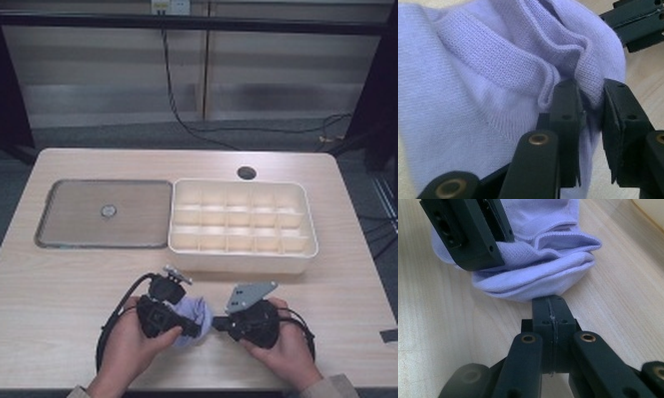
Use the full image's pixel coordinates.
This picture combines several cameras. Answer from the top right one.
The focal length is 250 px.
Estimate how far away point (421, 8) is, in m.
0.082
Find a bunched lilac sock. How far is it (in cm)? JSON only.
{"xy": [487, 68], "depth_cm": 9.4}
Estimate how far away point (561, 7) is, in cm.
9.3
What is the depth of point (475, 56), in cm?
9.2
